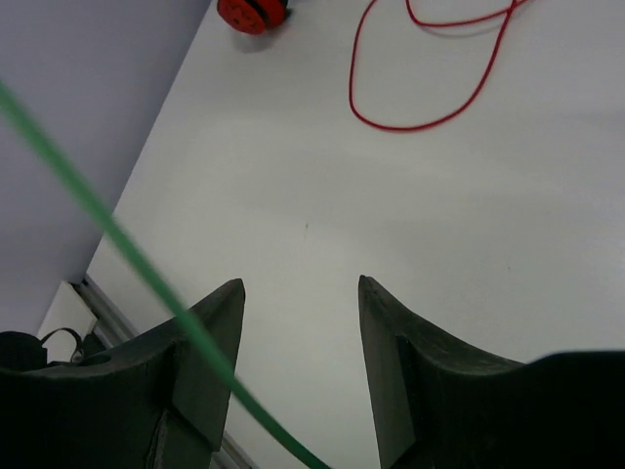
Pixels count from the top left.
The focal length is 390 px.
Please determine whether the point at (225,323) is closer to the camera than the point at (53,207).
a) Yes
b) No
Answer:
a
Please determine whether the point at (468,242) is closer to the camera than the point at (292,186).
a) Yes
b) No
Answer:
a
Please determine whether the point at (152,108) is closer to the camera than the point at (529,183).
a) No
b) Yes
Answer:
a
How far from the camera would you say the point at (520,21) is?
a) 10.7 inches
b) 7.4 inches
Answer:
a
Can you estimate how far the point at (152,108) is from the point at (520,21)?
a) 83.0 inches
b) 12.9 inches
c) 24.0 inches
d) 44.7 inches
Answer:
c
